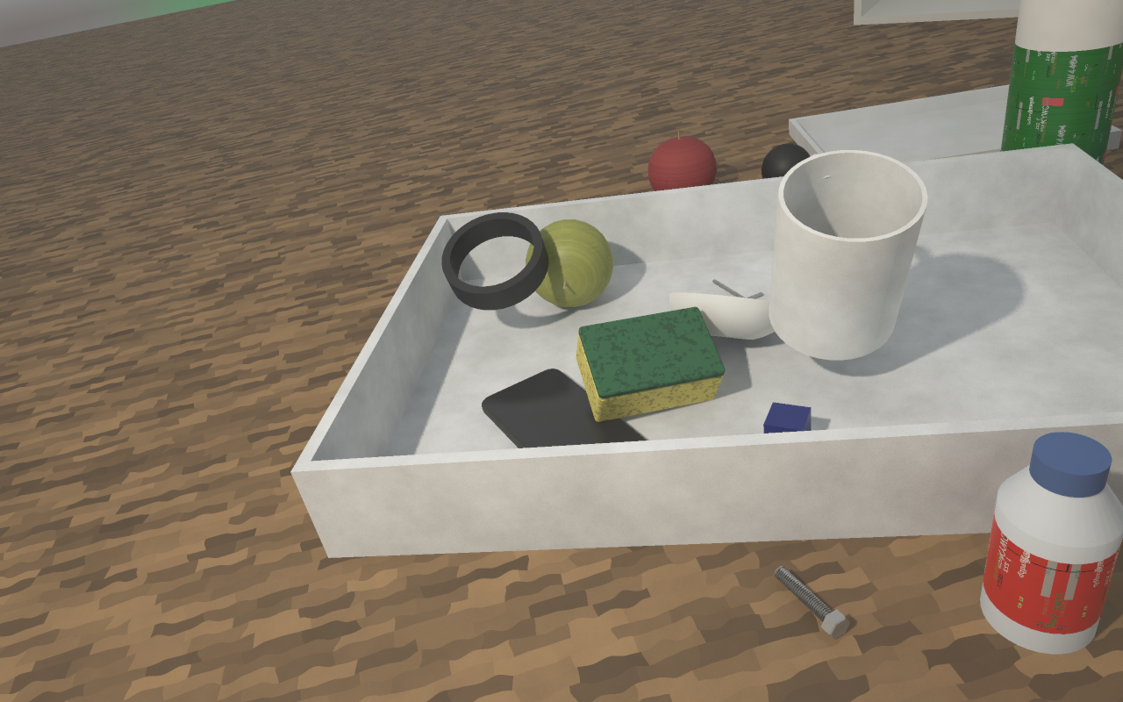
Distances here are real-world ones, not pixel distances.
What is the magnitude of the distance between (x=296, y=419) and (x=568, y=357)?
23.8cm

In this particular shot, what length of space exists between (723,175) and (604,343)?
501 mm

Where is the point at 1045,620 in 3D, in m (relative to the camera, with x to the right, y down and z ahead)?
(0.231, 0.129, 0.381)

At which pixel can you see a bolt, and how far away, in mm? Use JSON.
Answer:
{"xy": [828, 617], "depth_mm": 414}

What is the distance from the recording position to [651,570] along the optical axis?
476 mm

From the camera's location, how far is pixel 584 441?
1.880 ft

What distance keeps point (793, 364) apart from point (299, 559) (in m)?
0.39

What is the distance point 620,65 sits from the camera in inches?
62.75

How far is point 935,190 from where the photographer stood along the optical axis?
2.459ft

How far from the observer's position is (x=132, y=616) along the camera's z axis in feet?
1.69

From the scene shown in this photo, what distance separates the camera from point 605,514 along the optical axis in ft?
1.59

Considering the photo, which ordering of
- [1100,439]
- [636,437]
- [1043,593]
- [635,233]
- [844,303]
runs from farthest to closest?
[635,233] → [636,437] → [844,303] → [1100,439] → [1043,593]

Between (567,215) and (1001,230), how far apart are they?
16.32 inches

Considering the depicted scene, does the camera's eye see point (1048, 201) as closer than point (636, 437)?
No

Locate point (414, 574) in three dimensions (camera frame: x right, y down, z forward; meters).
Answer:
(-0.093, 0.141, 0.505)

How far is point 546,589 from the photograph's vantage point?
47.7 centimetres

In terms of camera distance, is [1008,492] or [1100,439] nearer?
[1008,492]

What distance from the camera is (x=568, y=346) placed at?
0.70 m
